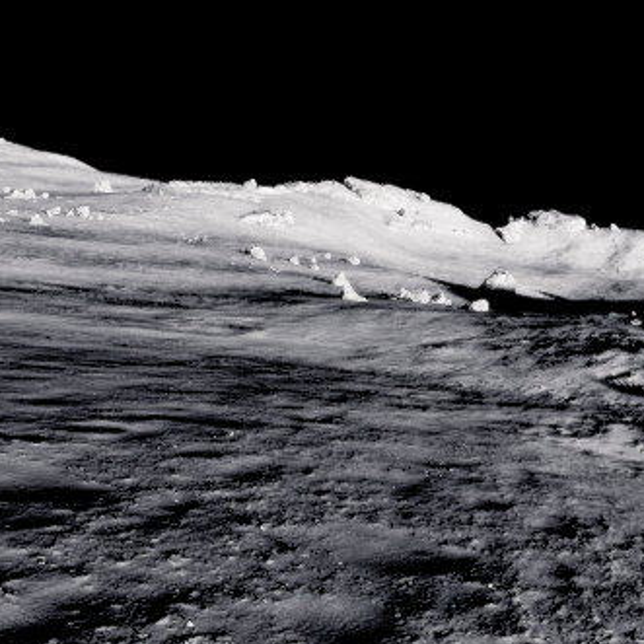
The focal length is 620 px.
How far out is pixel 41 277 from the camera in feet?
123

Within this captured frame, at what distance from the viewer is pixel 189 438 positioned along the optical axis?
31.9 ft

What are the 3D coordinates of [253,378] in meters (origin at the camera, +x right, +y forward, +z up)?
(-1.61, 16.22, -1.53)

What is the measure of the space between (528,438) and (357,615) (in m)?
9.33

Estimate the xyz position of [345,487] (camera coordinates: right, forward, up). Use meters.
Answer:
(0.35, 8.20, -2.25)

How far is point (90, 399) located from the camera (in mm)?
11699

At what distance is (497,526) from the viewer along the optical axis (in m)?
7.21

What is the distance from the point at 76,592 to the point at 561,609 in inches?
158

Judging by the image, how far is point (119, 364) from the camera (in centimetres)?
1605

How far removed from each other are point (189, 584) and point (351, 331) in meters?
23.3

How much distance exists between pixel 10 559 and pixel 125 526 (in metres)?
1.09

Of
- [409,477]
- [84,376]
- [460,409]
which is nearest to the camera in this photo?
[409,477]

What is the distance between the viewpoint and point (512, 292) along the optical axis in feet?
250

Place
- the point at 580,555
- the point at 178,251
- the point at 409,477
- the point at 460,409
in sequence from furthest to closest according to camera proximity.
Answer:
the point at 178,251 > the point at 460,409 > the point at 409,477 > the point at 580,555

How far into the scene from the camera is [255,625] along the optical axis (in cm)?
459

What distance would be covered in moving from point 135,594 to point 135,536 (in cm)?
117

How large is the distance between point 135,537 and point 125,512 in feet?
2.20

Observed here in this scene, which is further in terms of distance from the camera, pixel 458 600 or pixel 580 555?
pixel 580 555

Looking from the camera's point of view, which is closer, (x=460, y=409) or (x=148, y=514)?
(x=148, y=514)

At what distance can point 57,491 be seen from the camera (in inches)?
278

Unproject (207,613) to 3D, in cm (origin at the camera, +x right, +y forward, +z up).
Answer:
(-84, 472, -223)

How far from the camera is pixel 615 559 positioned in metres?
6.49

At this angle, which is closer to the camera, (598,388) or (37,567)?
(37,567)
